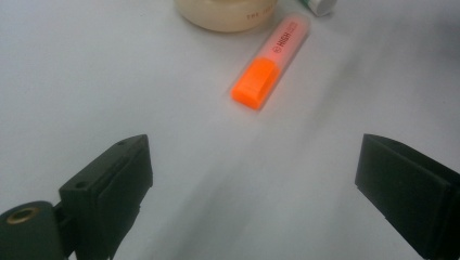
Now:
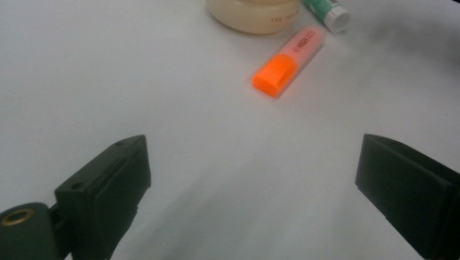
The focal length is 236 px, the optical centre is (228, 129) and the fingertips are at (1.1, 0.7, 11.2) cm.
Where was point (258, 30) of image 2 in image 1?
[234, 28]
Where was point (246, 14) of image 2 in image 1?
[219, 14]
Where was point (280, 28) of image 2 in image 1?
[259, 22]
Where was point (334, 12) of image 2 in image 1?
out of view
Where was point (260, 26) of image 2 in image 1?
[236, 24]
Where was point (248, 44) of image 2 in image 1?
[225, 47]
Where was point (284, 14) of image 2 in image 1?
[261, 7]
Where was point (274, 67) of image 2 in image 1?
[254, 76]
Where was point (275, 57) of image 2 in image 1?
[253, 63]
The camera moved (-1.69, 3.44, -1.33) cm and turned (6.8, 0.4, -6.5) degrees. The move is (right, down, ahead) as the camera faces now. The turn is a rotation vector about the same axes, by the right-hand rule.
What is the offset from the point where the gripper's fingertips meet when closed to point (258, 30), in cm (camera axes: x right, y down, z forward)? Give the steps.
Same point in image 1: (234, 28)
Lens distortion: small
With the camera's turn undone = (234, 28) rotated by (-6.8, -0.4, 6.5) degrees = (242, 61)
Shift in y = 61 − 30 = 31 px
Pixels from centre = 61 − 129 = -68 px
Depth = (focal length × move down − pixels from centre × move ahead) ÷ shift = (236 × 3.44 − (-68) × (-1.33)) ÷ 31 = (811.84 − 90.44) ÷ 31 = 721.4 ÷ 31 = 23.3 cm
Right of the camera = (x − centre x) × depth ÷ focal length = (258 − 228) × 23.3 ÷ 236 = 3.0 cm
Down from the camera = (y − centre y) × depth ÷ focal length = (30 − 129) × 23.3 ÷ 236 = -9.8 cm
From the fingertips = (right, down, depth) − fingertips = (3.0, -9.8, 23.3) − (1.1, 0.7, 11.2) = (1.9, -10.5, 12.1) cm
Between the fingers? no
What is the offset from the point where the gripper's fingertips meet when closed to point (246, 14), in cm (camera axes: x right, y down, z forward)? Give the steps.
Same point in image 1: (219, 14)
Lens distortion: small
With the camera's turn undone = (219, 14) rotated by (-6.8, -0.4, 6.5) degrees = (229, 46)
Shift in y = 46 − 14 = 32 px
Pixels from centre = 46 − 129 = -83 px
Depth = (focal length × move down − pixels from centre × move ahead) ÷ shift = (236 × 3.44 − (-83) × (-1.33)) ÷ 32 = (811.84 − 110.39) ÷ 32 = 701.45 ÷ 32 = 21.9 cm
Right of the camera = (x − centre x) × depth ÷ focal length = (246 − 228) × 21.9 ÷ 236 = 1.7 cm
Down from the camera = (y − centre y) × depth ÷ focal length = (14 − 129) × 21.9 ÷ 236 = -10.7 cm
From the fingertips = (right, down, depth) − fingertips = (1.7, -10.7, 21.9) − (1.1, 0.7, 11.2) = (0.6, -11.4, 10.7) cm
Between the fingers? no
